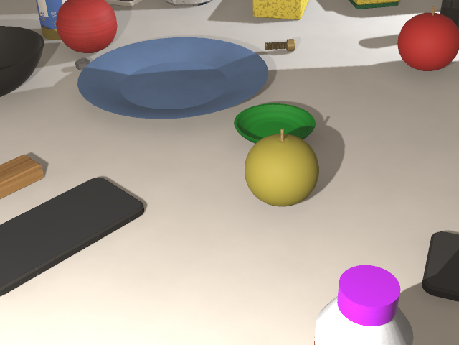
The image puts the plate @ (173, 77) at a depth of 0.755 metres.
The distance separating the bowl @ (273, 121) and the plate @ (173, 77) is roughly 0.156 metres.
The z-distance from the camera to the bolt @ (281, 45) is 0.812 metres.
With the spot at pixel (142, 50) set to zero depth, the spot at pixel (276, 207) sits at -0.255 metres.
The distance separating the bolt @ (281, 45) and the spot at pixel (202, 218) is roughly 0.351 metres.
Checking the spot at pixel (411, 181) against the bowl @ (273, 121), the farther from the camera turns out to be the bowl @ (273, 121).
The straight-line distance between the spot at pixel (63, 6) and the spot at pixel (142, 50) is 0.112 metres.
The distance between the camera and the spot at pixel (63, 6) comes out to 0.799 metres.
